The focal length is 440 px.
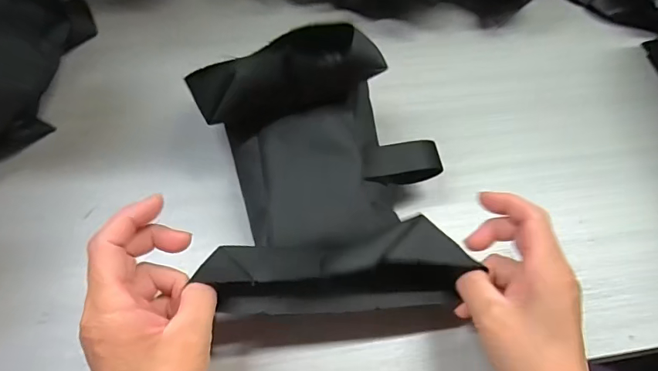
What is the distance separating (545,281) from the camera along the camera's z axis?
0.895 ft

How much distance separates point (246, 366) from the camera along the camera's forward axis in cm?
32.9

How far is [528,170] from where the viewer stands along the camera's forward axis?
432 millimetres

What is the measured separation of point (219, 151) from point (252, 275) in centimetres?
16.1

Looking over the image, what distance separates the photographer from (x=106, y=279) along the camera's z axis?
24.6 centimetres

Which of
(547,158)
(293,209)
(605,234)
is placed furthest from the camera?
(547,158)

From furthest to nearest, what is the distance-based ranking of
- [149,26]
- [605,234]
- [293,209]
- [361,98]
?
1. [149,26]
2. [605,234]
3. [361,98]
4. [293,209]

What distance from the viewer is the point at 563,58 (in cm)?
49.8

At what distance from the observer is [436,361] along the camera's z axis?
0.334m

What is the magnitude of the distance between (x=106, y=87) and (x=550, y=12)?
50.1 centimetres

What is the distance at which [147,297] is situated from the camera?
0.288 metres

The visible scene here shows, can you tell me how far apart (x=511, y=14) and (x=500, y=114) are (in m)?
0.147

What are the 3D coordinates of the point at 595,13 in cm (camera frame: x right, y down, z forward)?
(31.7, -20.4, 52.5)

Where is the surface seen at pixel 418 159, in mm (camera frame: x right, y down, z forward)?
(74, -21, 365)

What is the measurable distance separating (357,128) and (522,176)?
189 mm

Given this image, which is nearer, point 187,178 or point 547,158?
point 187,178

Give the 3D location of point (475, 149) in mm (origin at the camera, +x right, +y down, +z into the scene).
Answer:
(147, -36, 442)

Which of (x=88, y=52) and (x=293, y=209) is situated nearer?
(x=293, y=209)

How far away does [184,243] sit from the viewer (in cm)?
29.3

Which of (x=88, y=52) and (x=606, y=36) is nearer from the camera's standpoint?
(x=88, y=52)

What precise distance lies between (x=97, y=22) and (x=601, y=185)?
21.20 inches

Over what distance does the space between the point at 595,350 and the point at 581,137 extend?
0.213 meters

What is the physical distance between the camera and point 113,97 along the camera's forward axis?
0.433 m
